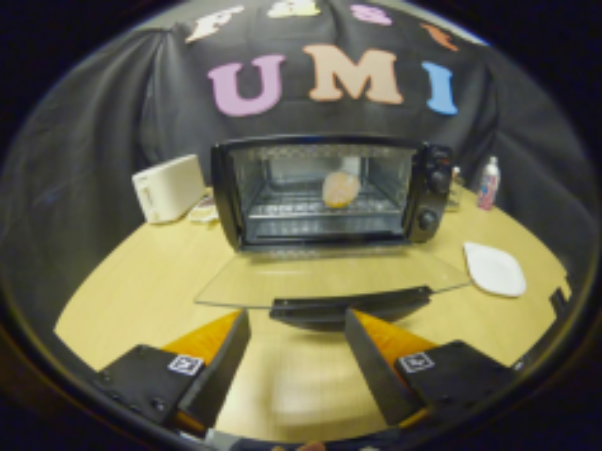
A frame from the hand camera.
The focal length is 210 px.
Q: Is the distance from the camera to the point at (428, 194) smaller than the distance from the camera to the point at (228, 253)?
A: Yes.
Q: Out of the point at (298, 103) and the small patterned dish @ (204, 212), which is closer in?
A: The small patterned dish @ (204, 212).
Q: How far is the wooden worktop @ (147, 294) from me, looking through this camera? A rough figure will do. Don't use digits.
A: Two hundred fifty-nine millimetres.
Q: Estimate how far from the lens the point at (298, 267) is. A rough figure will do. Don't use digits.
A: Three hundred twenty millimetres.
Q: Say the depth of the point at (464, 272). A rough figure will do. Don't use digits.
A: Two hundred fifty-five millimetres.
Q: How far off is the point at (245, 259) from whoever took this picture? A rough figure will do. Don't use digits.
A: Three hundred forty-nine millimetres.
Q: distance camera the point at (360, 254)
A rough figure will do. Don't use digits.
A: Three hundred forty-one millimetres.
